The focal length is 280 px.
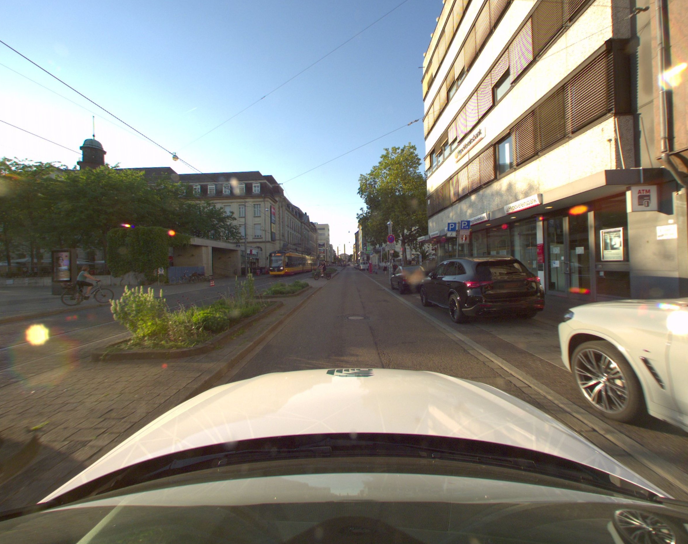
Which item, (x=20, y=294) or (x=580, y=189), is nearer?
(x=580, y=189)

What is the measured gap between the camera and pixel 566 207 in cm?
928

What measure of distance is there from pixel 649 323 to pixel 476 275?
4.21 m

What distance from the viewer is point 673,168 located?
5.91 m

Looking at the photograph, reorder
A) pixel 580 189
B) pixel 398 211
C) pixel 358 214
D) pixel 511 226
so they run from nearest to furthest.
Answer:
pixel 580 189 → pixel 511 226 → pixel 398 211 → pixel 358 214

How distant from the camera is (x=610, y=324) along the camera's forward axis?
2617 mm

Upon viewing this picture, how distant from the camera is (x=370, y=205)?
41.3 m

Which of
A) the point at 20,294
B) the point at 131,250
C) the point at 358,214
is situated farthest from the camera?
the point at 358,214

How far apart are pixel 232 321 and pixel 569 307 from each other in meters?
5.96

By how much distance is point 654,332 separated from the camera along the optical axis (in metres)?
2.24

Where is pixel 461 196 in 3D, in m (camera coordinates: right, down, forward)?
(6.94, -4.43, 16.44)

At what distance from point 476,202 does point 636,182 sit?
27.8 feet

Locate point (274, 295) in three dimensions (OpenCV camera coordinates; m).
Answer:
(-3.04, 1.02, 12.39)

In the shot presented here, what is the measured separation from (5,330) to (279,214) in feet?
208

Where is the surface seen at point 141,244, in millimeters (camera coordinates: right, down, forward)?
(-17189, -2322, 23979)

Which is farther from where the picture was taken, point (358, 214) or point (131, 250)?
point (358, 214)

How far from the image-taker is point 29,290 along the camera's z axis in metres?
22.4

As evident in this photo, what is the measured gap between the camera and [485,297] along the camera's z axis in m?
6.23

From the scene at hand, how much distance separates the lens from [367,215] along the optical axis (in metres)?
42.5

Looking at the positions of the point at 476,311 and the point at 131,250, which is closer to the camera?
the point at 476,311

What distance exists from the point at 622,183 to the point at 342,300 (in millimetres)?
9323

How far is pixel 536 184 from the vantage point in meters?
9.97

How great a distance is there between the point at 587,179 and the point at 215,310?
952cm
